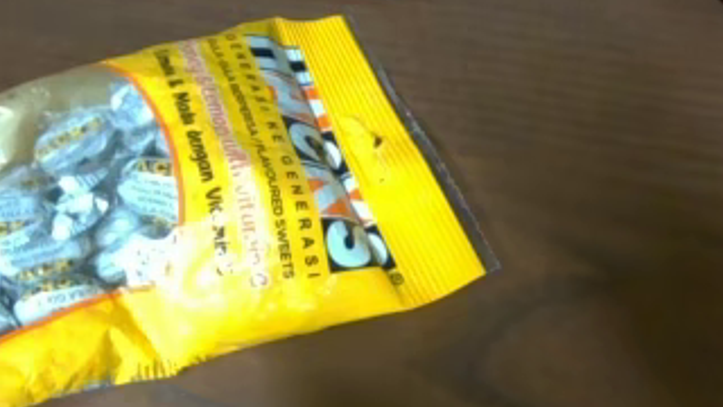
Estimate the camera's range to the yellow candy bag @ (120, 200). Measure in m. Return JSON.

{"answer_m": 0.188}

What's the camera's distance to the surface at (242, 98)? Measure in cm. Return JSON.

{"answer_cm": 20.6}

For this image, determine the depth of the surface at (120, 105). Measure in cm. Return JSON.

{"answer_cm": 19.8}

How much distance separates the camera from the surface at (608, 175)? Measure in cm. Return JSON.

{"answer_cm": 23.2}

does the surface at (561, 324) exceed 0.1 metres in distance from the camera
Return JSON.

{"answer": true}

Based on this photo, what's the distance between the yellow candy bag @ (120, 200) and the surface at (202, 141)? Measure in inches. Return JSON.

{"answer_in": 1.0}

